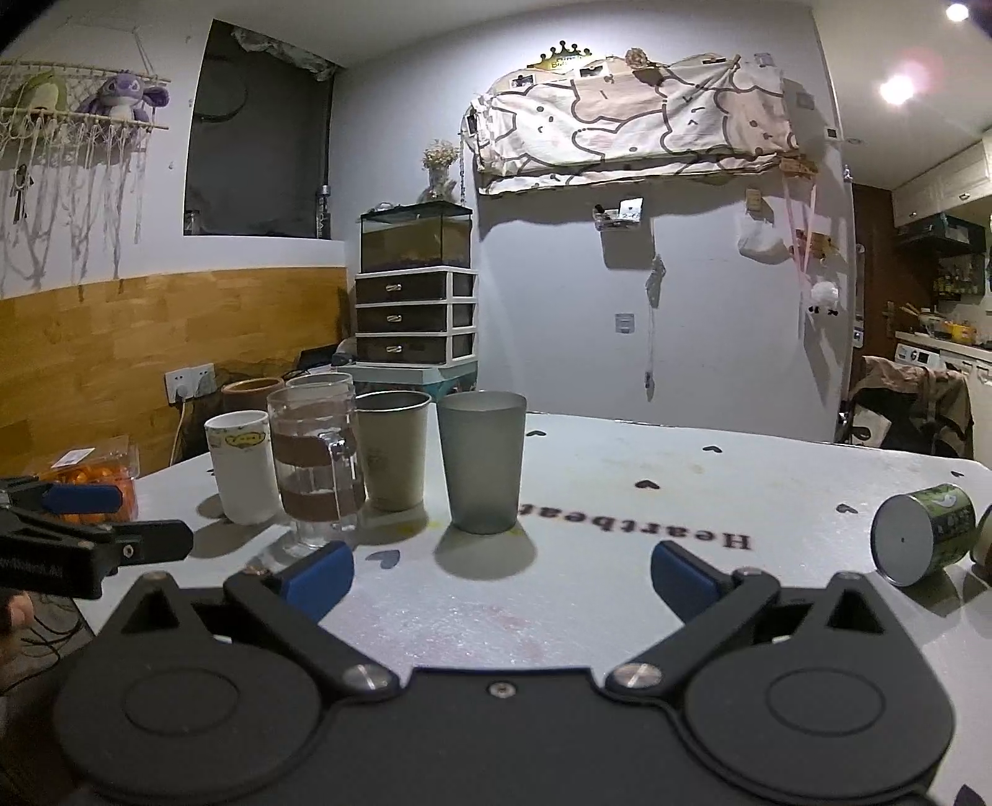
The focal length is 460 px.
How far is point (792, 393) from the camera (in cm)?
108.6
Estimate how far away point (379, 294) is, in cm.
128.8
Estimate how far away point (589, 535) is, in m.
0.383
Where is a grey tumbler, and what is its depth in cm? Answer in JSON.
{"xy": [480, 426], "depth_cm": 35.9}
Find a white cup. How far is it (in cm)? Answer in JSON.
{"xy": [239, 438], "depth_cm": 35.4}
